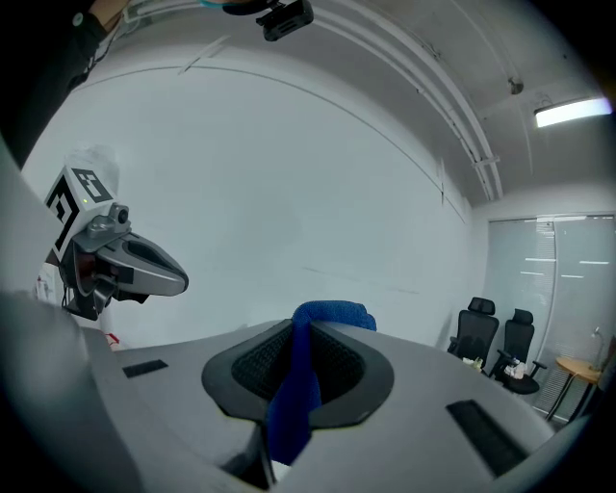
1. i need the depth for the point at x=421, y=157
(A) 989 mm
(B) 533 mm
(A) 989 mm
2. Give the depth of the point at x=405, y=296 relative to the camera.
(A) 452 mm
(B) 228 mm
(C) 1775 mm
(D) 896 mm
(D) 896 mm
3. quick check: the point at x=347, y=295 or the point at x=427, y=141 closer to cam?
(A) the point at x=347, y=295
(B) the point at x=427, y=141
(A) the point at x=347, y=295
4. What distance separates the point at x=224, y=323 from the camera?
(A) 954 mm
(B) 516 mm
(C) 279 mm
(B) 516 mm
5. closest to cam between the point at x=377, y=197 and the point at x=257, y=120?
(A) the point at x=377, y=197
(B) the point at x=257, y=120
(B) the point at x=257, y=120
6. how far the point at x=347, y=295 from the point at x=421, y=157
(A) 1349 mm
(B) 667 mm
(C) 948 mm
(A) 1349 mm
